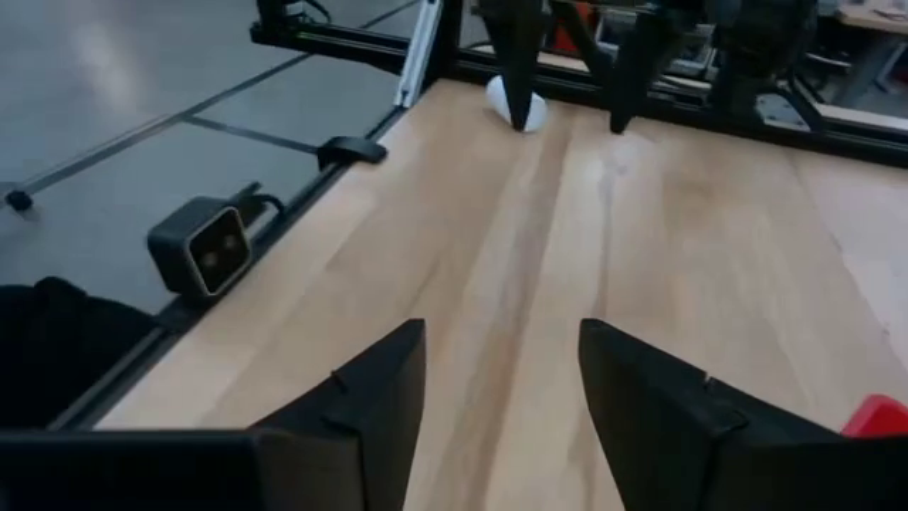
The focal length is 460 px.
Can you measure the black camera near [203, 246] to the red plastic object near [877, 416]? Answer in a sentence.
From the black camera near [203, 246] to the red plastic object near [877, 416] it is 34 centimetres.

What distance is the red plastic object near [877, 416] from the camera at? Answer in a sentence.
From where the picture was taken, the red plastic object near [877, 416] is about 20 centimetres away.

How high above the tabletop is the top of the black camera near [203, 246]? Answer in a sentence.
Measured up from the tabletop, the highest point of the black camera near [203, 246] is at 5 centimetres.

